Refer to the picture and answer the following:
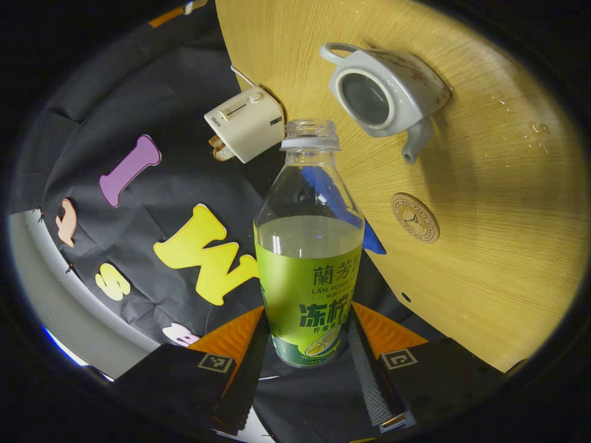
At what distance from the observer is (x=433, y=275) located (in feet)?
1.098

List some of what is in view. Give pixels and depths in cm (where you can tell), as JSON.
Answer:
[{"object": "pale grey ceramic teapot", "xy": [387, 93]}, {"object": "green label", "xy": [309, 258], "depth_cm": 8.1}, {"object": "round cork coaster", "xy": [415, 217], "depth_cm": 27.6}, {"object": "cream toaster", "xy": [245, 122], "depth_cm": 34.0}, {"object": "round pale wooden worktop", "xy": [495, 246]}]

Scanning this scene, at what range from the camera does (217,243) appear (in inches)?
23.25

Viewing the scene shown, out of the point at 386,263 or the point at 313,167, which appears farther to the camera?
the point at 386,263

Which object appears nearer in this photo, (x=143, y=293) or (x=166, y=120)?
(x=166, y=120)

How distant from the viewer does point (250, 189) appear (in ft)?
1.849

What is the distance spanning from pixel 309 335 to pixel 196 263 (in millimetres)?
613

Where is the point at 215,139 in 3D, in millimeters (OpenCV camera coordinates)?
(-195, -227, 412)

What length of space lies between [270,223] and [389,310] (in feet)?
2.818

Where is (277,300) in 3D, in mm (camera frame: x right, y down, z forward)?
(-9, 47, 95)

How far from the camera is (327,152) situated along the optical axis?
8.6 cm

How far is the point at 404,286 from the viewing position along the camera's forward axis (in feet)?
1.812

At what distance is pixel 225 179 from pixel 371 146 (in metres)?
0.440

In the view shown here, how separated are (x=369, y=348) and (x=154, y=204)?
709mm

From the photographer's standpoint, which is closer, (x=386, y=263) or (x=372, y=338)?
(x=372, y=338)

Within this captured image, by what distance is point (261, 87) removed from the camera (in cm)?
33.7

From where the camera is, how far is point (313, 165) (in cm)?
8.6

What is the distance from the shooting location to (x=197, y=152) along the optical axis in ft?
1.745
